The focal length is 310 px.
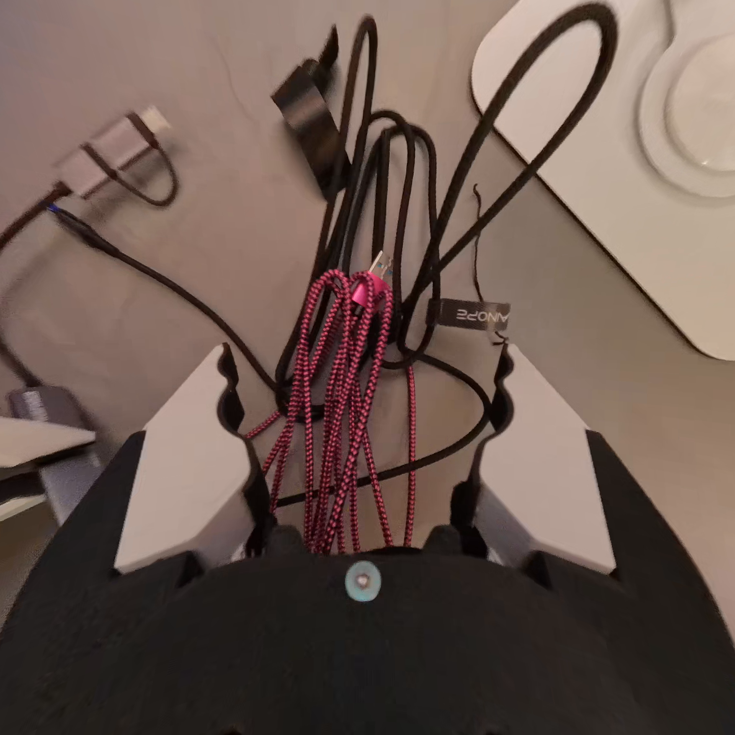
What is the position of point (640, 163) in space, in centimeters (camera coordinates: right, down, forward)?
(14.5, -10.8, 16.4)

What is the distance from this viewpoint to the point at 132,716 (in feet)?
0.12

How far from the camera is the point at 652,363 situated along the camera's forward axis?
0.573 ft

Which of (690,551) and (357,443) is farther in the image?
(690,551)

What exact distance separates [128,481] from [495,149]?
21.5 cm

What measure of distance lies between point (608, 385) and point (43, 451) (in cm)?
28.4

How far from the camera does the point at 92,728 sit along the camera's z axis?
36 millimetres

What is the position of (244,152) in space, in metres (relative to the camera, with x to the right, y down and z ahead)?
(-0.069, -0.120, 0.172)

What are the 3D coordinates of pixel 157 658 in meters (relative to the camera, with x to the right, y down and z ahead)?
(-0.028, 0.039, 0.041)

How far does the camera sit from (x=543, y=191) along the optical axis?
0.557 feet

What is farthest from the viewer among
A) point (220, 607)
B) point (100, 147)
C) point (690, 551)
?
point (690, 551)

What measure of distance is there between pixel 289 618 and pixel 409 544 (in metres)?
0.15

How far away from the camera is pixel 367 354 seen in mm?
171

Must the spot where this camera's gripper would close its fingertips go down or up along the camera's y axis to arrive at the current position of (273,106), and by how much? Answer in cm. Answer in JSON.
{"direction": "up", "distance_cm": 12.9}

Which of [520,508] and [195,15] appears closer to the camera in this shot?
[520,508]

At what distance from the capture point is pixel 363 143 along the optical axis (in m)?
0.16

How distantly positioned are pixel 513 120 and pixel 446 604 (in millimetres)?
215

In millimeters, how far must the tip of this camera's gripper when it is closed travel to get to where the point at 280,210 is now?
91

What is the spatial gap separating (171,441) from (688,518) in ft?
0.88

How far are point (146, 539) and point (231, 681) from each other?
0.03 meters

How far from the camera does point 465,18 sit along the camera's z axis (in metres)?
0.17

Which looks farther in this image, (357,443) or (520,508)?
(357,443)

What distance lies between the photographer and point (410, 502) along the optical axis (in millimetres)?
177

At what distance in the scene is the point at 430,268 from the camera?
0.525ft

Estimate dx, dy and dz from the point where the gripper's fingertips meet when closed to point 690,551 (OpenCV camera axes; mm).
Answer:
(189, 123, 29)

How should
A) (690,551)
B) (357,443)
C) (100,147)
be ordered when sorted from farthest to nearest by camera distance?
(690,551) → (100,147) → (357,443)

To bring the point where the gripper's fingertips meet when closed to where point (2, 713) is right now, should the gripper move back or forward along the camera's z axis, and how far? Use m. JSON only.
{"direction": "back", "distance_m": 0.113}
